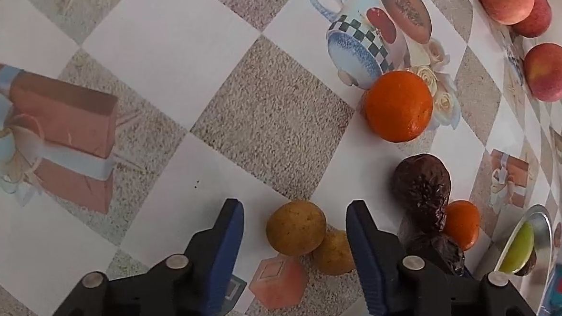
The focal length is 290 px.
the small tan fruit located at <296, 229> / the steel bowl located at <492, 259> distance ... 19 centimetres
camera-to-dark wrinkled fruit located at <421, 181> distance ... 14 centimetres
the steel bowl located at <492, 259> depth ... 18 centimetres
